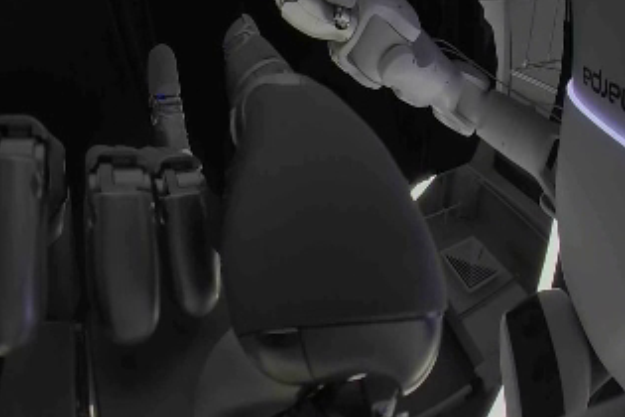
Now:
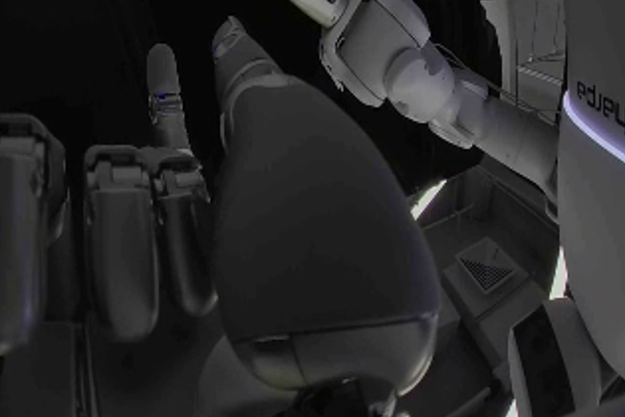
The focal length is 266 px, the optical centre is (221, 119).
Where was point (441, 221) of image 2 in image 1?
[427, 217]
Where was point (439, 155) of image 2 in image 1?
[429, 153]
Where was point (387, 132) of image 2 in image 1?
[385, 124]
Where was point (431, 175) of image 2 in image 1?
[422, 170]
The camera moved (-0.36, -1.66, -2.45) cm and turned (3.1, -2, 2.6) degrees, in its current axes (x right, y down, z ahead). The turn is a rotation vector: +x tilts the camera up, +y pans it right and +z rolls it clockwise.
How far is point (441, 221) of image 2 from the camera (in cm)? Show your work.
Same point in image 1: (427, 217)
Lens distortion: too large to triangulate
Estimated depth ≈ 227.0 cm
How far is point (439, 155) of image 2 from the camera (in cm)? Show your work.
Same point in image 1: (429, 153)
Lens distortion: too large to triangulate
Estimated depth ≈ 112.1 cm
